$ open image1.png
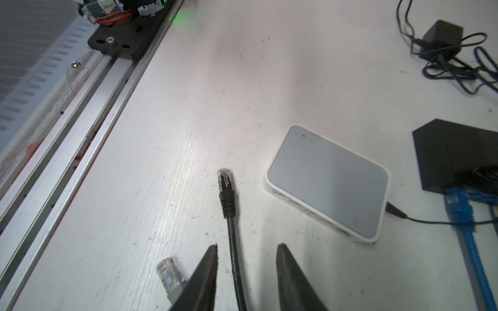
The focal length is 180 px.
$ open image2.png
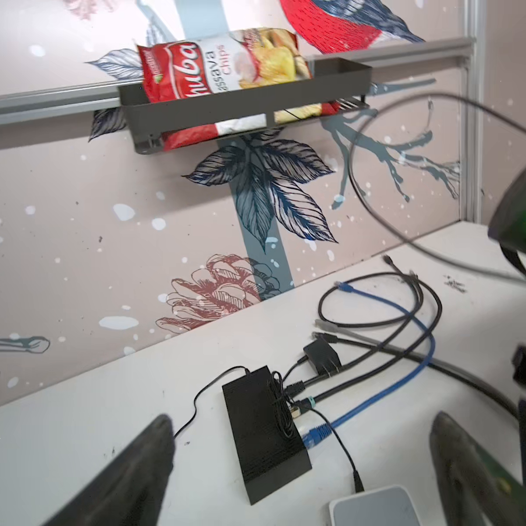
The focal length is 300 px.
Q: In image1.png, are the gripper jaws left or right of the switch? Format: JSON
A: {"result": "left"}
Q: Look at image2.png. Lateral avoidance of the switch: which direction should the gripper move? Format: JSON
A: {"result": "left"}
